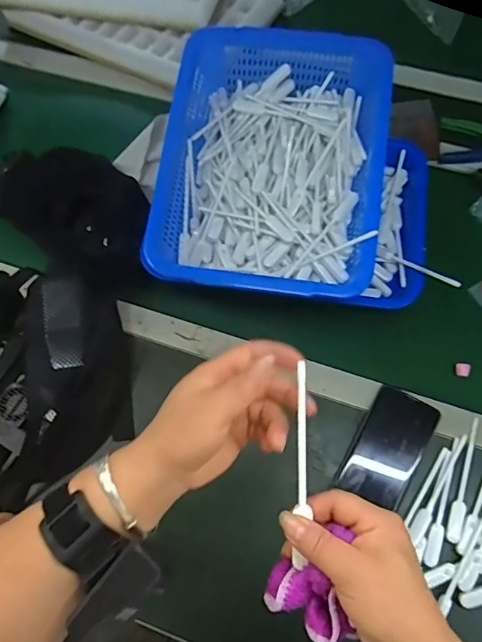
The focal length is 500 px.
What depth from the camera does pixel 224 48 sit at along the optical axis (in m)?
0.667

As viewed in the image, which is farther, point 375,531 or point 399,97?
point 399,97

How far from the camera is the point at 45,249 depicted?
68.2 centimetres

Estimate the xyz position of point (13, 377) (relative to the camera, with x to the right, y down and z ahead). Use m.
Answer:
(-0.265, 0.066, 0.578)

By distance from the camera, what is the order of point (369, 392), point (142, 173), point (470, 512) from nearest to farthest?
point (470, 512), point (369, 392), point (142, 173)

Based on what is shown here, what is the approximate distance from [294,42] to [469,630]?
0.725 meters

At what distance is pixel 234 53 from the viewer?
0.673 metres

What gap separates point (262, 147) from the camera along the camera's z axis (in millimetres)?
650

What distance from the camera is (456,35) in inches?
33.01

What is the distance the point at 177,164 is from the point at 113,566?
1.531 feet

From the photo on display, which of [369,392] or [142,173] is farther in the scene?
[142,173]

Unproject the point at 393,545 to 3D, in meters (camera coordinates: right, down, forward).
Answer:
(0.097, 0.142, 0.314)

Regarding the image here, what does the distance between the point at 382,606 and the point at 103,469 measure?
7.71 inches

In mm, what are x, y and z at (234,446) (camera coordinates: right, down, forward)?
(-5, 95, 375)

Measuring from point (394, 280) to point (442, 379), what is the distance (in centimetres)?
20.4

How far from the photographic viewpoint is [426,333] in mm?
774

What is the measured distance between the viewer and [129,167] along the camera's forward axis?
744 mm

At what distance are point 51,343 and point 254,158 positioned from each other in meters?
0.345

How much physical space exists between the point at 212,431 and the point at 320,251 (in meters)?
0.333

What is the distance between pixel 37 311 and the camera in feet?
2.028

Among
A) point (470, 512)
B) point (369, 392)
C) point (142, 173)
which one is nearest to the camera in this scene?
point (470, 512)

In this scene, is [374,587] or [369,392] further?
[369,392]

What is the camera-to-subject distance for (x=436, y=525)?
0.543 metres
